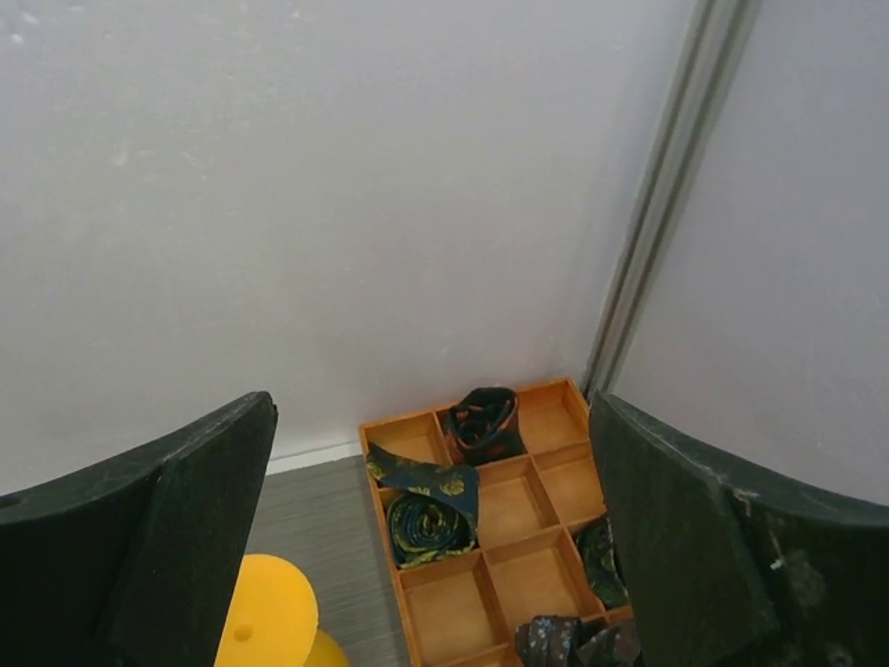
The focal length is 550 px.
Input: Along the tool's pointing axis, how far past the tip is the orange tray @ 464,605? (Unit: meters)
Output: 0.06 meters
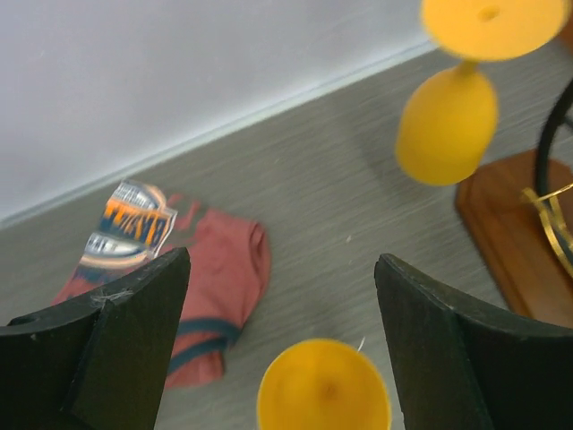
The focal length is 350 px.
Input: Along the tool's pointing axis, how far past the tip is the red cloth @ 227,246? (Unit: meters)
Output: 0.15 meters
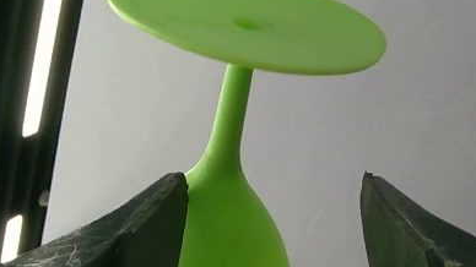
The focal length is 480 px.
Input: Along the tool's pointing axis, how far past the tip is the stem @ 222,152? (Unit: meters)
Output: 0.02 meters
